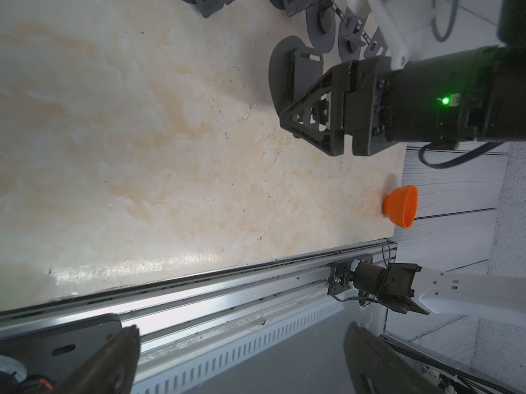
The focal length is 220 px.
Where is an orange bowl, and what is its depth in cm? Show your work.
Pixel: (399, 203)
Endpoints: (397, 225), (402, 186)
Apparent size = √((402 − 397)² + (225 − 186)²) = 39 px
Physical size ≈ 9.9 cm
Depth = focal length × physical size / apparent size = 220 × 9.9 / 39 = 55.8 cm
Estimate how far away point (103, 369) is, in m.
0.071
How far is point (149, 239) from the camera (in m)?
0.233
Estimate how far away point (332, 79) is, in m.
0.173
